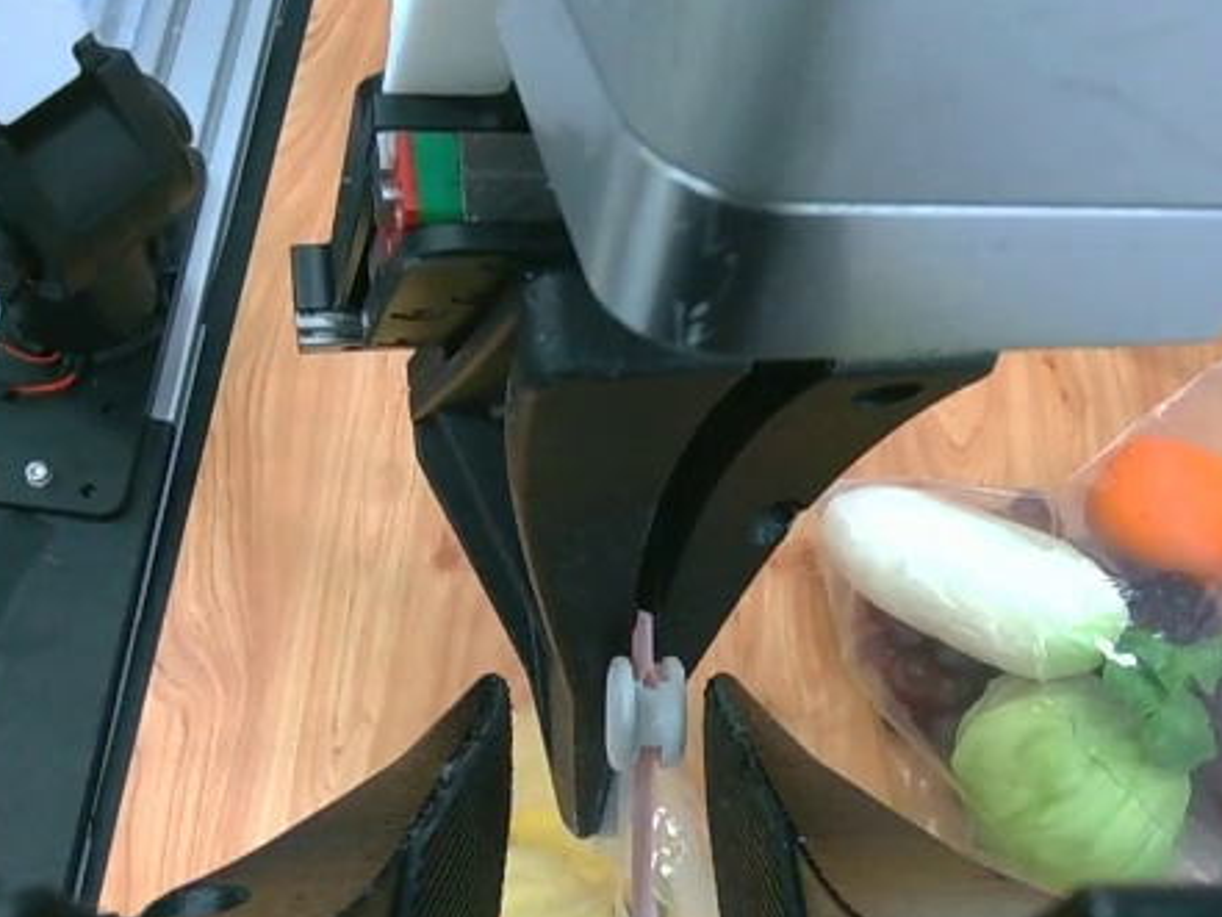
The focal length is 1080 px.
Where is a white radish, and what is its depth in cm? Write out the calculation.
Location: (982, 583)
Edge pixels: (940, 641), (998, 518)
Apparent size = sqrt((998 - 940)^2 + (641 - 518)^2) = 136 px
Real size: about 5.5 cm
Depth = focal length * real size / apparent size = 1080 * 5.5 / 136 = 43.7 cm
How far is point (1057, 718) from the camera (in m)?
0.43
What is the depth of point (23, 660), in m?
0.43
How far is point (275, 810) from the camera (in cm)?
43.7
